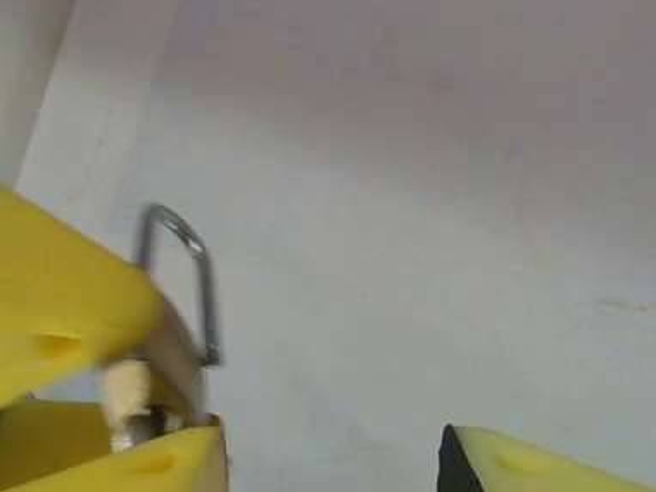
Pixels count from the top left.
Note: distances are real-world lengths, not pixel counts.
**How far is it from the spot at column 491, row 201 over to the spot at column 651, row 446? No need to be exact.**
As the crow flies, the spot at column 491, row 201 to the spot at column 651, row 446 is 87 mm.

**Could you estimate how far the spot at column 304, row 470 is from the camera? No need to be exact.**
The photo places the spot at column 304, row 470 at a depth of 262 mm.

**What's the camera's distance to the spot at column 227, row 223? No need to be exact.**
The spot at column 227, row 223 lies at roughly 345 mm from the camera.

**Let me check the distance from the spot at column 380, row 151 to the spot at column 130, row 228. No need to be exact.**
The vector from the spot at column 380, row 151 to the spot at column 130, row 228 has a length of 225 mm.

**Depth reading at the spot at column 491, row 201? No need to be exact.**
Seen from the camera, the spot at column 491, row 201 lies at a depth of 221 mm.

**What's the camera depth reading for the spot at column 380, row 151? No need to be exact.**
The spot at column 380, row 151 is at a depth of 267 mm.

